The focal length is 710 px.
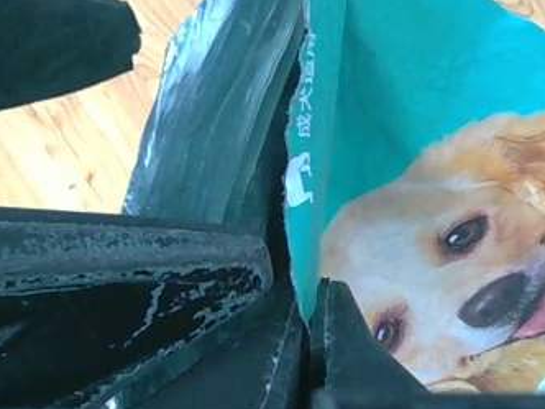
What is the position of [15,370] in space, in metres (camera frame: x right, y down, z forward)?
(-0.030, 0.020, 0.087)

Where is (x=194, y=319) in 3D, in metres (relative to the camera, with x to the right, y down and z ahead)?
(-0.011, 0.016, 0.102)

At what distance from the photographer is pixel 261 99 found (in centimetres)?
11.5

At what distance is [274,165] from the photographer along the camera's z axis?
0.119m

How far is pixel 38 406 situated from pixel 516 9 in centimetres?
42.6

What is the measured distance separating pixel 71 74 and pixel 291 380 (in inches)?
3.22

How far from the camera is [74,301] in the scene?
0.273 feet

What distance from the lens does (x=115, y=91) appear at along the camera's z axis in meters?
0.517

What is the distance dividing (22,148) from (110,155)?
0.232 feet

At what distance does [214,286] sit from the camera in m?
0.099

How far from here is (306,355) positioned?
0.327 feet

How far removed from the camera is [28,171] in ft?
1.733

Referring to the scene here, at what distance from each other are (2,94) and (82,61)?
0.016m

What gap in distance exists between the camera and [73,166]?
51.9 centimetres

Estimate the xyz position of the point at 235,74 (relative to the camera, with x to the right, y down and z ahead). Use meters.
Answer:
(-0.006, -0.021, 0.116)

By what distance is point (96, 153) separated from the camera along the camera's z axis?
51.5 centimetres

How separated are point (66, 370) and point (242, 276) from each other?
0.086 feet
